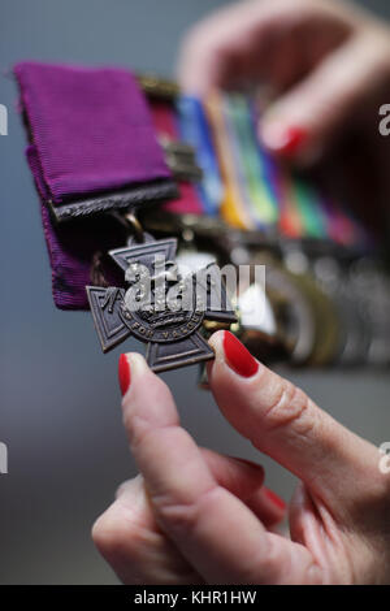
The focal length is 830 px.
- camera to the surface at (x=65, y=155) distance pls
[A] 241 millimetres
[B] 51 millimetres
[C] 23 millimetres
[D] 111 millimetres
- A
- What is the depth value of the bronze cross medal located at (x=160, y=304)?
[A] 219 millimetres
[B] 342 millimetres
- A
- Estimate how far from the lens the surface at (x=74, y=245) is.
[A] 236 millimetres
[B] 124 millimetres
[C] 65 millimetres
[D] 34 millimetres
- A
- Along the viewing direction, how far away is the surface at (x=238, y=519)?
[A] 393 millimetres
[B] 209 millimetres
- B
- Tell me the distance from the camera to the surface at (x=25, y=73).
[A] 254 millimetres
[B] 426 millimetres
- A
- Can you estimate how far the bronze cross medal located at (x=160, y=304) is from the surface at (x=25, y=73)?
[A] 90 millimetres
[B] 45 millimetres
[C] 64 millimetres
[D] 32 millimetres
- A
